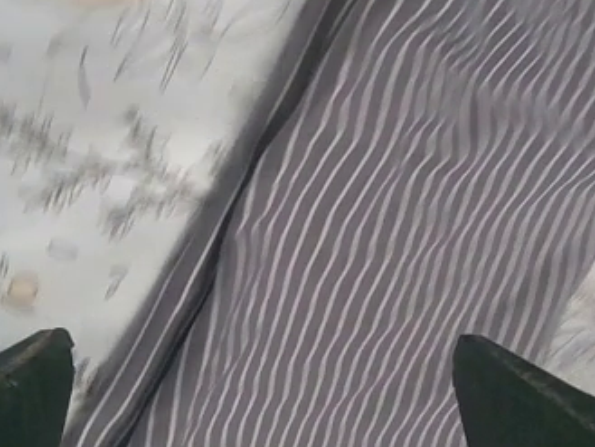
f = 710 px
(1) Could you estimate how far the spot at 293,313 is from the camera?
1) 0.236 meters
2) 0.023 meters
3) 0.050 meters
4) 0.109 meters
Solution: 1
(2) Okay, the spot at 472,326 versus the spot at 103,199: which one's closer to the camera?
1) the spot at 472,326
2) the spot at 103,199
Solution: 2
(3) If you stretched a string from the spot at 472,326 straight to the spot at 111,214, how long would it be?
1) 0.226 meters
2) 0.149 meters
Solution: 2
